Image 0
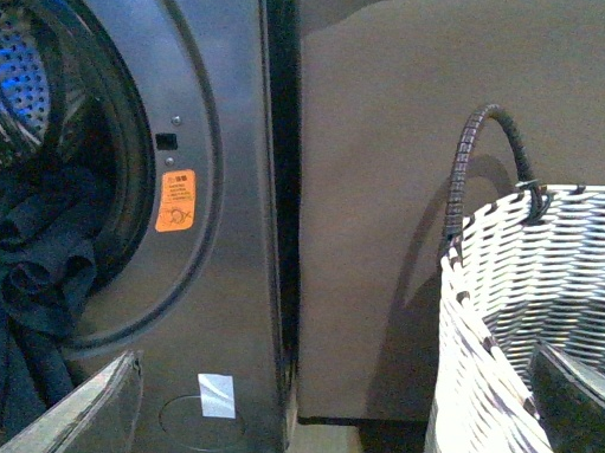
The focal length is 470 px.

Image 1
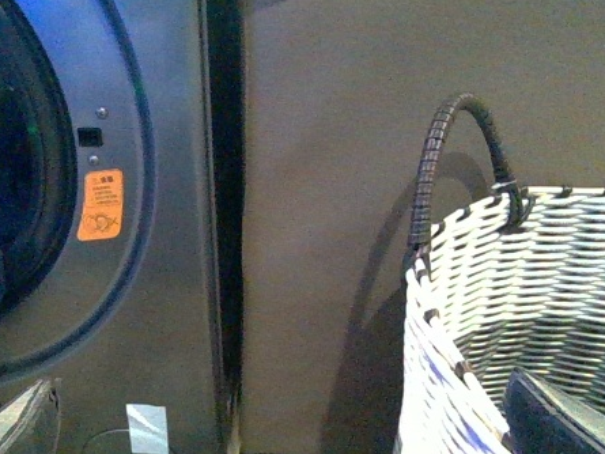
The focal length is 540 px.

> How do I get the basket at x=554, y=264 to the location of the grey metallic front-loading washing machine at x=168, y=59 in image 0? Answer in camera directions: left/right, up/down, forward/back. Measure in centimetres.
left by 34.8 cm, up by 16.6 cm, back by 6.6 cm
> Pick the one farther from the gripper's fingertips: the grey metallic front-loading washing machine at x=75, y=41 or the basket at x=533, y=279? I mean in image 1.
the basket
